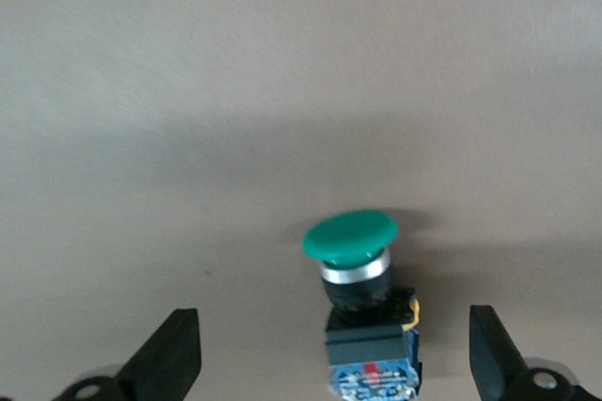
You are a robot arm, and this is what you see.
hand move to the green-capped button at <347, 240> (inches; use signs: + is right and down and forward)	(0.1, -0.9, 0.8)
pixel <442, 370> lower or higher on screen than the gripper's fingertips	lower
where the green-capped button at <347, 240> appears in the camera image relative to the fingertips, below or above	above
